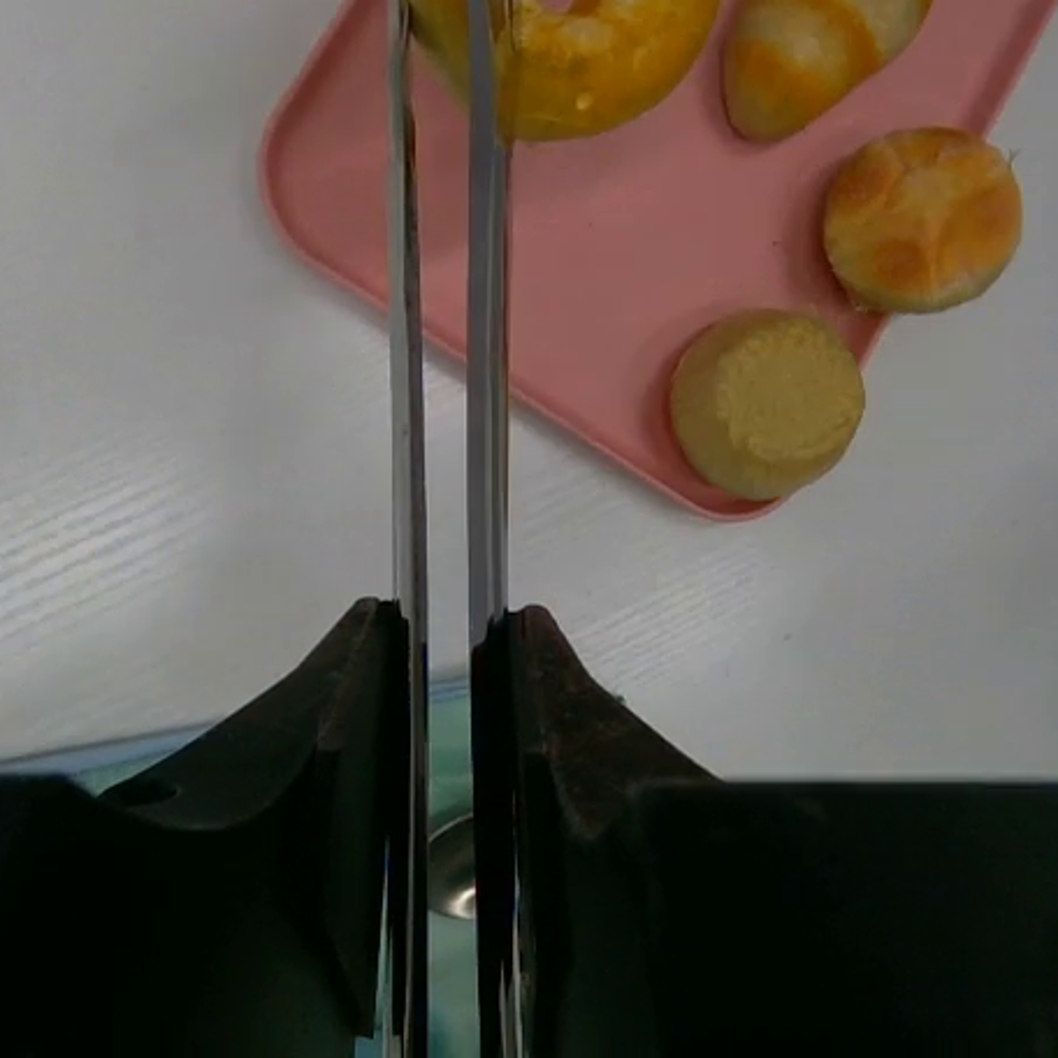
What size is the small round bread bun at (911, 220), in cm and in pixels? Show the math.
Real size ≈ 6.5 cm
Edge pixels: (824, 220), (1022, 220)
Size in the image = 1022 − 824 = 198 px
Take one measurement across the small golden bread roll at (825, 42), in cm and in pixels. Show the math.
Real size ≈ 6.4 cm
Edge pixels: (729, 42), (908, 42)
Size in the image = 908 − 729 = 179 px
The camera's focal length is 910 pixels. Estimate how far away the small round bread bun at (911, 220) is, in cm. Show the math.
Distance from the camera = focal length × real size / size in the image = 910 × 6.5 / 198 = 29.9 cm
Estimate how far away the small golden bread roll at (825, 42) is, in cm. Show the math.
Distance from the camera = focal length × real size / size in the image = 910 × 6.4 / 179 = 32.5 cm
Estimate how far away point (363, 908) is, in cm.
7.2
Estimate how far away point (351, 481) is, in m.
0.302
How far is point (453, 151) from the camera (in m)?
0.302
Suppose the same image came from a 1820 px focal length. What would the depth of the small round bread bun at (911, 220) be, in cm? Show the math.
Distance from the camera = focal length × real size / size in the image = 1820 × 6.5 / 198 = 59.7 cm
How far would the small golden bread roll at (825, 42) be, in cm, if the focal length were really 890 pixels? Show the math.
Distance from the camera = focal length × real size / size in the image = 890 × 6.4 / 179 = 31.8 cm
